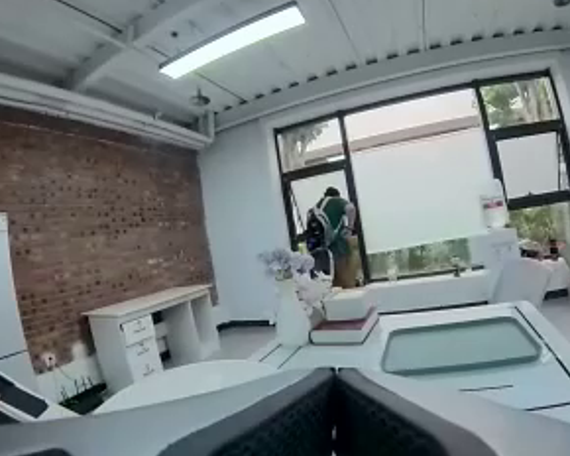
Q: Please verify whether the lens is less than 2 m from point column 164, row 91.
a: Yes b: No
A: b
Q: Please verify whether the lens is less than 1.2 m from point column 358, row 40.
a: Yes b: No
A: b
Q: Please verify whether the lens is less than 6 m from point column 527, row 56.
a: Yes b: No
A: a
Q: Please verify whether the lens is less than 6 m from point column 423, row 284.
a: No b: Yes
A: b
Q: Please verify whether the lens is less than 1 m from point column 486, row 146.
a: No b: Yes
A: a
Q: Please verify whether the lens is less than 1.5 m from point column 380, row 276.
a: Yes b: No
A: b
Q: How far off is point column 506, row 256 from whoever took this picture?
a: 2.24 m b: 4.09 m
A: a
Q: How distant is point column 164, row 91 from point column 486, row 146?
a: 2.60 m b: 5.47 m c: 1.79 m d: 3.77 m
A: d
